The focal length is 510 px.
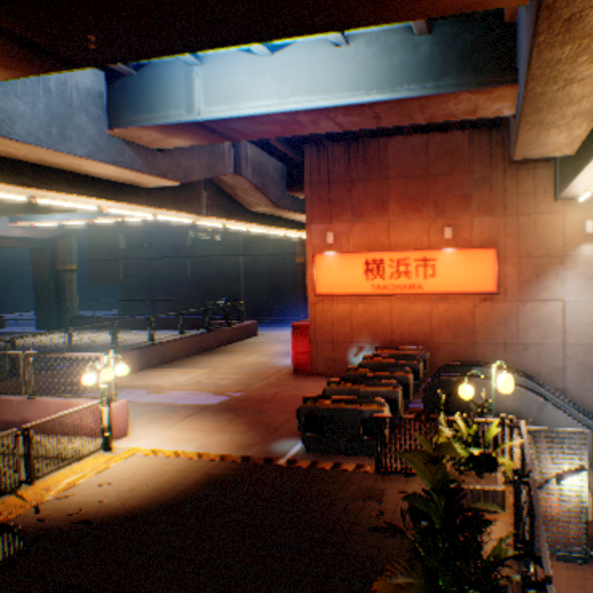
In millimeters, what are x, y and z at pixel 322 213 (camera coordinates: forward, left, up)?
(19414, -1120, 3128)

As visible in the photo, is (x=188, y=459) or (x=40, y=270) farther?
(x=40, y=270)

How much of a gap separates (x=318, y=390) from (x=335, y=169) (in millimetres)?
8147

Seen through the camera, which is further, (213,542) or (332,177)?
(332,177)

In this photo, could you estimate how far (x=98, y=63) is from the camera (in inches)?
357

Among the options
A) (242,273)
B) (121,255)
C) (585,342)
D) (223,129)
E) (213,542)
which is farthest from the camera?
(121,255)

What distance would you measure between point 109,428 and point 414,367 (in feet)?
28.8

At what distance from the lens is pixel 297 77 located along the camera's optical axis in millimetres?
11434

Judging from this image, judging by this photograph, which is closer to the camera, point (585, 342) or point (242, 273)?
point (585, 342)

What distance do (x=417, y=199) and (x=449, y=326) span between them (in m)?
4.71

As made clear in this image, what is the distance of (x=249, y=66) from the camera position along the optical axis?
11.8 metres

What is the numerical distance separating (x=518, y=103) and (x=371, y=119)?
3.77m

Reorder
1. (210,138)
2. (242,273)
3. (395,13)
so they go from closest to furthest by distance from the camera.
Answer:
1. (395,13)
2. (210,138)
3. (242,273)

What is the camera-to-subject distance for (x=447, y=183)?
1759 cm

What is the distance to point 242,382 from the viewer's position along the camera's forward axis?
1951 cm

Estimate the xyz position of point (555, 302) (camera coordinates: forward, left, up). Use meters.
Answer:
(16.45, -8.88, -0.19)

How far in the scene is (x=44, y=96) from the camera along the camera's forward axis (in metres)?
11.6

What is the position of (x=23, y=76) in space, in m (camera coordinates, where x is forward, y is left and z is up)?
(9.75, 4.70, 3.88)

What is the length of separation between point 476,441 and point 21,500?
8.39 metres

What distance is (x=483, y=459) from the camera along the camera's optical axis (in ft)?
27.4

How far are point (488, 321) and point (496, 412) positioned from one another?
4844 mm

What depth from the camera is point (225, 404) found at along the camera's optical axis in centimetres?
1638

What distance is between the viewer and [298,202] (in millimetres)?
24924
